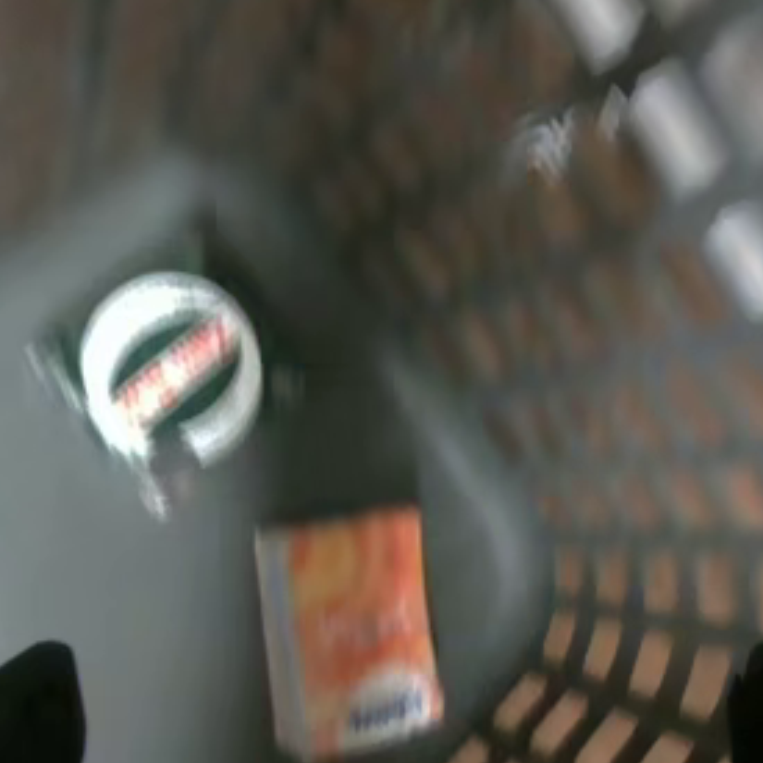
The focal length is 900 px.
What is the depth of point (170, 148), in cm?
29.9
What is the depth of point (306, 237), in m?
0.327
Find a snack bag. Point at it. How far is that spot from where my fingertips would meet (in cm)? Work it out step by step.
Where the fingertips would meet: pixel (391, 696), depth: about 9.5 cm
Snack bag: pixel (342, 567), depth: about 30.2 cm
Ahead = object depth - fingertip depth = 30.2 - 9.5 = 20.7 cm
Right of the fingertips: about -1.8 cm
Down from the fingertips: about 3.0 cm
Distance = sqrt(ahead^2 + right^2 + down^2) = sqrt(20.7^2 + (-1.8)^2 + 3.0^2) = 21.0 cm
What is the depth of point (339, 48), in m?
0.253
